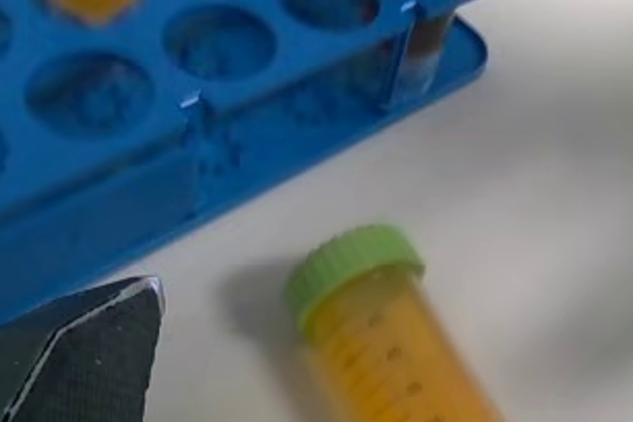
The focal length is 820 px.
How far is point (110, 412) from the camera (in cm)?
8.3
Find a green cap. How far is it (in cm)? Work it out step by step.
Location: (365, 251)
Edge pixels: (286, 302), (408, 241)
Apparent span = √((408 − 286)² + (302 − 241)²) = 136 px
True span ≈ 3.2 cm
Depth = focal length × true span / apparent span = 820 × 3.2 / 136 = 19.3 cm
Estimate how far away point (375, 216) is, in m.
0.235
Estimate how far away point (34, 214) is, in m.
0.183
